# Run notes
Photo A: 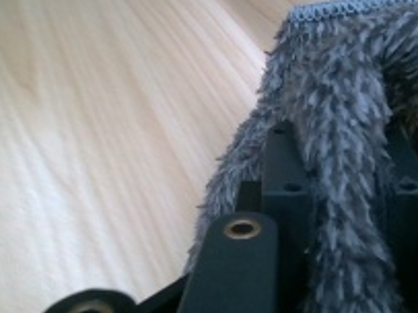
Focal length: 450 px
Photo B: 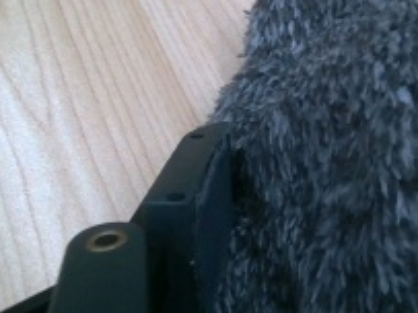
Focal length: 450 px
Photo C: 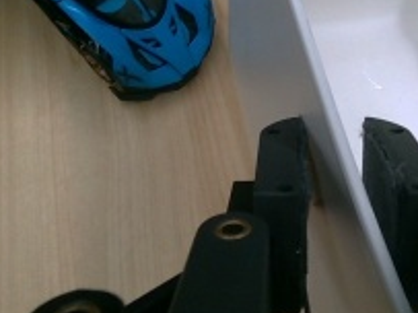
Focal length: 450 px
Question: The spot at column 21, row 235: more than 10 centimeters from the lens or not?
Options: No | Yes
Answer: Yes

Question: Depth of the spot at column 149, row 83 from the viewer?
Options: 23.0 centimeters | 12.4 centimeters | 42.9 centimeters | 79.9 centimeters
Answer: 23.0 centimeters

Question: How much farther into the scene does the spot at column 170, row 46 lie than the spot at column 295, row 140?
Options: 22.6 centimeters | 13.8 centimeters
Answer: 13.8 centimeters

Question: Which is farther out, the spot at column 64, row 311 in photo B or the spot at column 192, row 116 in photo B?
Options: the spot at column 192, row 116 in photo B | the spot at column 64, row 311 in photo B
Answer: the spot at column 192, row 116 in photo B

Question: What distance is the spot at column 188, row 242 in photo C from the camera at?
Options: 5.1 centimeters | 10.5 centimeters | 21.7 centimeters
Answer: 21.7 centimeters

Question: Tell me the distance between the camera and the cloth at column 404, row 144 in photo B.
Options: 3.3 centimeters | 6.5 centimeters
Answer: 6.5 centimeters

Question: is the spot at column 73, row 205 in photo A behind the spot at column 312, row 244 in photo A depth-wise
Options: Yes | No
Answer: Yes

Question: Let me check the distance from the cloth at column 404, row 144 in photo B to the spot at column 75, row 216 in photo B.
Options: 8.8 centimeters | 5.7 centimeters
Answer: 8.8 centimeters

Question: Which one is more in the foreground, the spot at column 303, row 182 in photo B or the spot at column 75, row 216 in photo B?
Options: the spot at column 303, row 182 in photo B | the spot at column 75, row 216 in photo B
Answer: the spot at column 303, row 182 in photo B

